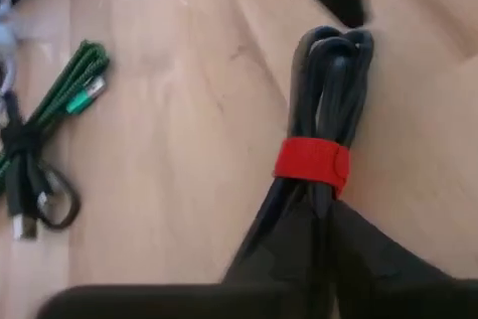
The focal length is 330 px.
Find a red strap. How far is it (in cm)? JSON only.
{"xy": [312, 158], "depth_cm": 10.2}
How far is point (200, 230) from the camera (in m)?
0.145
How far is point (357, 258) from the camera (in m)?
0.078
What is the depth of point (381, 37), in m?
0.144
